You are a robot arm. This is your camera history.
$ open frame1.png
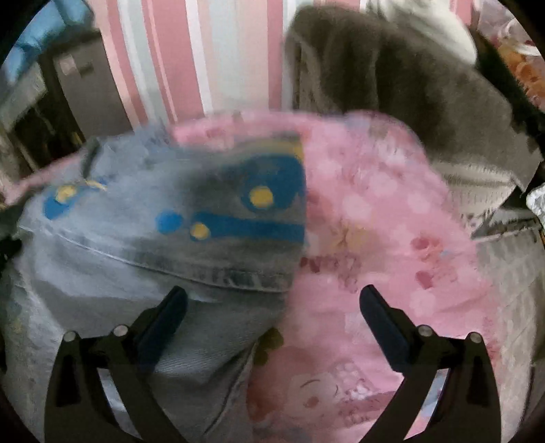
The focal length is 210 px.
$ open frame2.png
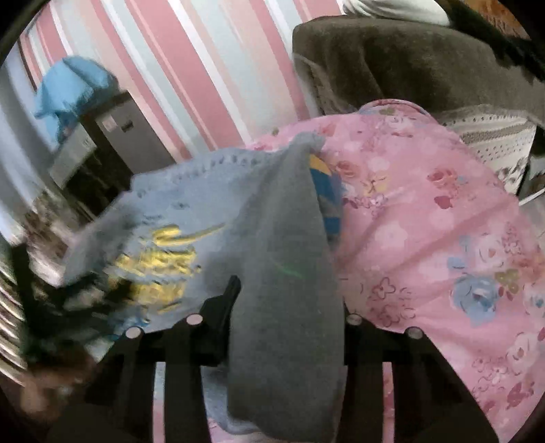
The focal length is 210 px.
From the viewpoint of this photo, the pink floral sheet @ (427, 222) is 137 mm away.
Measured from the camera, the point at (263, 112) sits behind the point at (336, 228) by 577 mm.
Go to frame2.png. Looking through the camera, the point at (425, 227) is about 136 mm away.
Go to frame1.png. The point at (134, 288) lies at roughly 116 mm from the camera.
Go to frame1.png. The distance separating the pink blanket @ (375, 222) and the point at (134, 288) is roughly 184 mm.
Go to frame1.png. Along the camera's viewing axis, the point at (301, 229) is 115 mm out.
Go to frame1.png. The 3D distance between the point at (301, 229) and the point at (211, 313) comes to 67 mm.
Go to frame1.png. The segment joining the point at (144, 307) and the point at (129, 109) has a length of 846 mm.
